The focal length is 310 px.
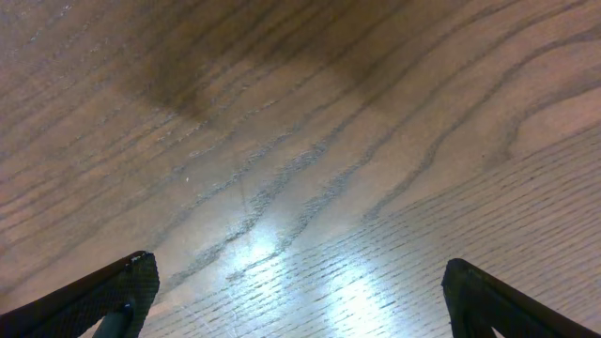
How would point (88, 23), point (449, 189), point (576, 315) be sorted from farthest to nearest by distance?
point (576, 315), point (449, 189), point (88, 23)

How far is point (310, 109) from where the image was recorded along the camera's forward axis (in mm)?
142

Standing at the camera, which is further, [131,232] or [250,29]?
[131,232]

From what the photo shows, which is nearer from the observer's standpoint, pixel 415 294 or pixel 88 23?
pixel 88 23

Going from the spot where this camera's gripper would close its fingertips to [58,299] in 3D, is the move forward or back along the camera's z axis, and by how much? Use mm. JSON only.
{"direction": "back", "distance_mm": 28}

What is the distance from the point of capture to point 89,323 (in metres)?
0.067

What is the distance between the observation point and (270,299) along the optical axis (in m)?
0.169

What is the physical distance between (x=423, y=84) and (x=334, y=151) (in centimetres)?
5.1

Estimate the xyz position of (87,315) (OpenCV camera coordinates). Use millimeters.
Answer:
(-46, 33, 67)

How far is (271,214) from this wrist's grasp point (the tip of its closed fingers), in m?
0.063

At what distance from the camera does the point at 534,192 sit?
15.4 cm

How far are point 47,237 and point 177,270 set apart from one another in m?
0.069

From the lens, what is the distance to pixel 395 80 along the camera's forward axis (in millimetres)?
139

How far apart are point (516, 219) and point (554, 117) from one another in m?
0.053

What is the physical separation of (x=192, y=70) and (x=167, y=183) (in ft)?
0.183

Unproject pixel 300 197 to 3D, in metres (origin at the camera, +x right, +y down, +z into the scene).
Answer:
(0.002, 0.015, 0.153)

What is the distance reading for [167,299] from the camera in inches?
6.63

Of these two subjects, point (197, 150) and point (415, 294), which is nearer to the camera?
point (197, 150)

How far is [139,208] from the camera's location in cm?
15.4

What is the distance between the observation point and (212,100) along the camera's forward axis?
14.0cm

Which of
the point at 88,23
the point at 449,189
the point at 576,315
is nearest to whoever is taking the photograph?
the point at 88,23

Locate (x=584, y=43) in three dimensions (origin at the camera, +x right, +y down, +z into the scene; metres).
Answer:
(0.128, -0.056, 0.135)

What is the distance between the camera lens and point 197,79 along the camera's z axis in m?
0.138

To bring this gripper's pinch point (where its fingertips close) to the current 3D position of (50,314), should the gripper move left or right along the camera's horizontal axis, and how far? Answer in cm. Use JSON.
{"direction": "left", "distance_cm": 5.0}

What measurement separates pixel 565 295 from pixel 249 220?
18.2cm

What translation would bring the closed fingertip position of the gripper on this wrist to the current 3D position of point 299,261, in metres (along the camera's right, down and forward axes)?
(0.001, 0.015, 0.068)

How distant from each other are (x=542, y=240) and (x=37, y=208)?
0.865 feet
